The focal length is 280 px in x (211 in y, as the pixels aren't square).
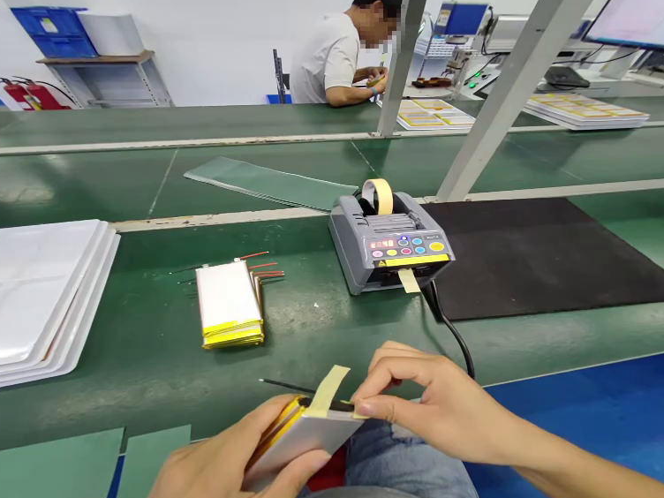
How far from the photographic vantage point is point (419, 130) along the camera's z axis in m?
0.938

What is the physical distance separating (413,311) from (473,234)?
9.74 inches

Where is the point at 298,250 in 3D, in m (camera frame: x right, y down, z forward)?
(-0.059, 0.003, 0.486)

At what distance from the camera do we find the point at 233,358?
0.352 metres

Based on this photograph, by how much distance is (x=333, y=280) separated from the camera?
1.433 ft

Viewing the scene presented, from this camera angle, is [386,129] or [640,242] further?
[386,129]

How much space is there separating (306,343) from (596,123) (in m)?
1.448

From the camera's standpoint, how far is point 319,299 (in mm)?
414

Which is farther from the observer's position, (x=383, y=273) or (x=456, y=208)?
(x=456, y=208)

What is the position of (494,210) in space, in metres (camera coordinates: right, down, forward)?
(0.348, -0.111, 0.601)

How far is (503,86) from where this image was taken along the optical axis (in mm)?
393

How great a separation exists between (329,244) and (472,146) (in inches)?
13.33

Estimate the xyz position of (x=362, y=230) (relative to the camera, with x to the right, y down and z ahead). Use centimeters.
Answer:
(3.7, -3.1, 34.3)

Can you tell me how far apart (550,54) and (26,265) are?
802 millimetres

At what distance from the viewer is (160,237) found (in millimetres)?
495

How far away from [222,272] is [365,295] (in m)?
0.211

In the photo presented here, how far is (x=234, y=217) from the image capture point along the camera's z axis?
0.550m

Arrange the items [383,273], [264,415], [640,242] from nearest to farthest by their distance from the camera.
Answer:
[264,415] → [383,273] → [640,242]

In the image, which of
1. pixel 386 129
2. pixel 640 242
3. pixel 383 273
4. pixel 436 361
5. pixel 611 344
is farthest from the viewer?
pixel 386 129

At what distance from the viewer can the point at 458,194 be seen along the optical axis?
58.8cm

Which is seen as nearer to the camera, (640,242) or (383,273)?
(383,273)

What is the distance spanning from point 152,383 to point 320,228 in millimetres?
380

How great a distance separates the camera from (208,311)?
32.0 cm
